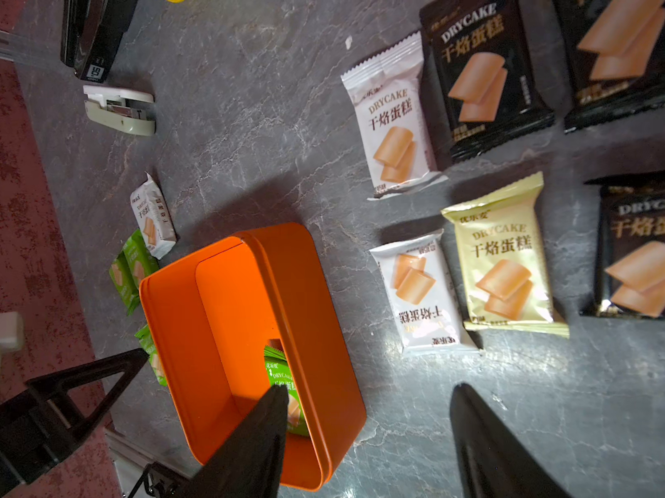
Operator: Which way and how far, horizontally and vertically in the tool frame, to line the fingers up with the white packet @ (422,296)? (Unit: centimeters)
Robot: 3.7 right / 2.5 down
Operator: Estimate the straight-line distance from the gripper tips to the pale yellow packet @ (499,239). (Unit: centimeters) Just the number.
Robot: 11.3
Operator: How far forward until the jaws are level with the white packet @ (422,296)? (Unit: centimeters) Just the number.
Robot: 9.1
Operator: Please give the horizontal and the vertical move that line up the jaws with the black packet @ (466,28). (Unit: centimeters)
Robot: 5.2 right / 11.7 up
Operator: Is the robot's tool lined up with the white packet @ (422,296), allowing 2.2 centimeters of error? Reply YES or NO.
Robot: NO
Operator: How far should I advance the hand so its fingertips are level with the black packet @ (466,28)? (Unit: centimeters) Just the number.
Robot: 11.9
